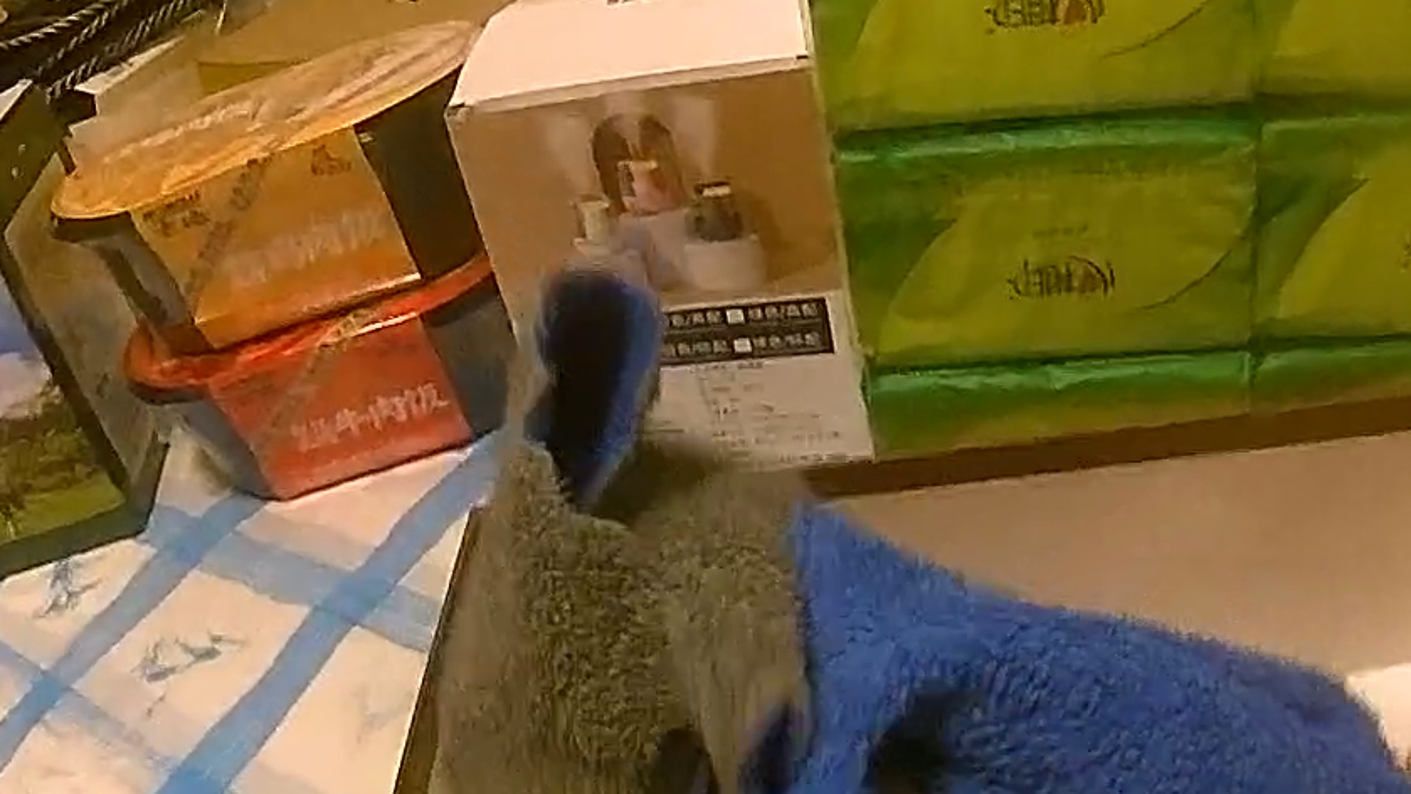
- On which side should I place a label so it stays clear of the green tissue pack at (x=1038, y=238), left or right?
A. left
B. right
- A.
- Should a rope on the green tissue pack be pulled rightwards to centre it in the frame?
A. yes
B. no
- B.
